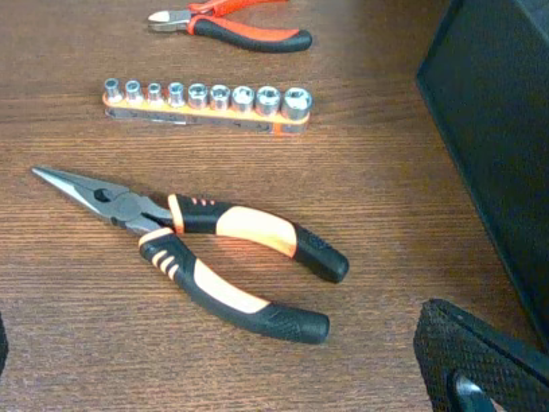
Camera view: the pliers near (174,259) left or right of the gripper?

Left.

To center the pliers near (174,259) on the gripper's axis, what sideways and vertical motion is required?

1.7 cm left / 5.1 cm down.

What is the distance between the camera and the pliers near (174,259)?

19.8 cm.

